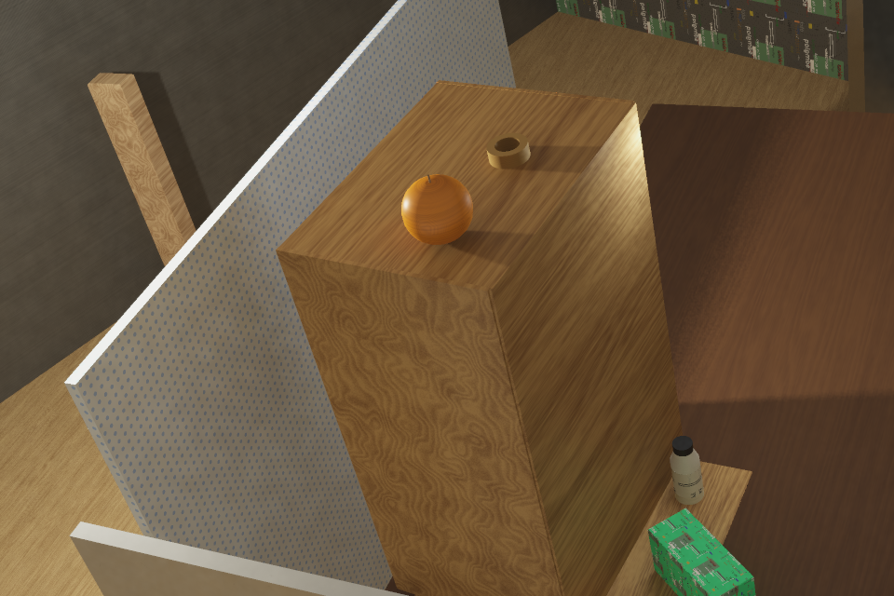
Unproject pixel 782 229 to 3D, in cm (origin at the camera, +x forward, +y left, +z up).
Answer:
(248.4, -62.5, 12.7)

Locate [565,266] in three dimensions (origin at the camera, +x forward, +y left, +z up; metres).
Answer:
(1.614, -0.144, 0.038)

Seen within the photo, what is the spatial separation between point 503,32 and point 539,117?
1290mm

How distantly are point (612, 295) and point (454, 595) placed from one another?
1.682ft

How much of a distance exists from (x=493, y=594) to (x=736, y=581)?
0.337 metres

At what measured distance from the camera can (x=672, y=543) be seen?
1.848m

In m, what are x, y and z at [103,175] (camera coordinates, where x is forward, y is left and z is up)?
(4.009, 1.031, 0.368)

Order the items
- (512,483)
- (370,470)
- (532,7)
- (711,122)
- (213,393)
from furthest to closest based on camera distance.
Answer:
1. (532,7)
2. (711,122)
3. (213,393)
4. (370,470)
5. (512,483)

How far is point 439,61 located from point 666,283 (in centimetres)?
67.1

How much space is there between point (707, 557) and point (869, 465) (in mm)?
349

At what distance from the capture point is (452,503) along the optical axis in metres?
1.776

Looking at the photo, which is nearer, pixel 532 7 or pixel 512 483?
pixel 512 483

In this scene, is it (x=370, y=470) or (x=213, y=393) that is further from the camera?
(x=213, y=393)

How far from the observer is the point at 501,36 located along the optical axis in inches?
116.52

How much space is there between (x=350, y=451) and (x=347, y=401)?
0.343 ft

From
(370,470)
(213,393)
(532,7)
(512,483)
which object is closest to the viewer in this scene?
(512,483)

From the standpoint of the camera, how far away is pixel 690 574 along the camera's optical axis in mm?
1801

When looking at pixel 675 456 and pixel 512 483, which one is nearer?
pixel 512 483

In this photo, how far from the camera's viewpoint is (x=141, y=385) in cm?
195.6

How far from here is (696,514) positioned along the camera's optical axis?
6.546 feet

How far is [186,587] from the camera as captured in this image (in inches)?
53.01

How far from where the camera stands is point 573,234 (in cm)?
161.6

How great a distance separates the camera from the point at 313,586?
125.6 cm
